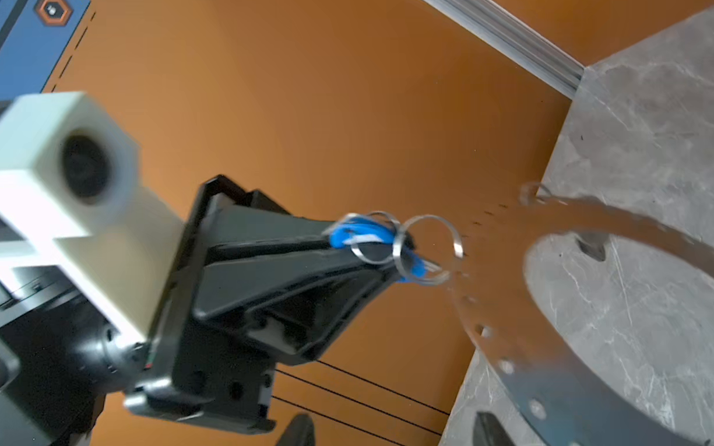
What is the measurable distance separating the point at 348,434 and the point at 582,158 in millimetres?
570

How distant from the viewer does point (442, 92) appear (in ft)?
2.225

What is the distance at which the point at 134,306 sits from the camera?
0.528ft

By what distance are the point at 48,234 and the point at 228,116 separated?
54.0 cm

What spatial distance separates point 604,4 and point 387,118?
1.200ft

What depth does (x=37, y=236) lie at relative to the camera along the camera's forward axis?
12.2 centimetres

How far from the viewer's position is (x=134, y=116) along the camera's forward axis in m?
0.607

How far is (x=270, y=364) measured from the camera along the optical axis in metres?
0.189

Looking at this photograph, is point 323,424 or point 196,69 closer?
point 196,69

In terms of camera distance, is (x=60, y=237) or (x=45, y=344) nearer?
(x=60, y=237)

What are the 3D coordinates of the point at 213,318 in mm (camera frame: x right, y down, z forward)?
(-53, 33, 155)

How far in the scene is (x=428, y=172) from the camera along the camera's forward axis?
2.223 feet

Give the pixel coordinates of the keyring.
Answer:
(400, 245)

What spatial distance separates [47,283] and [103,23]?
536 millimetres

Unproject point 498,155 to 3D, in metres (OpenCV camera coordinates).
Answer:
(0.262, -0.117, 0.697)

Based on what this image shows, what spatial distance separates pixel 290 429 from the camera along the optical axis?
8.9cm

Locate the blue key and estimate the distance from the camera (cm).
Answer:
(360, 232), 14.2 cm

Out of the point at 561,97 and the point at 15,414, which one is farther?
the point at 561,97

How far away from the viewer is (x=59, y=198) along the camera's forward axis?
0.372 feet
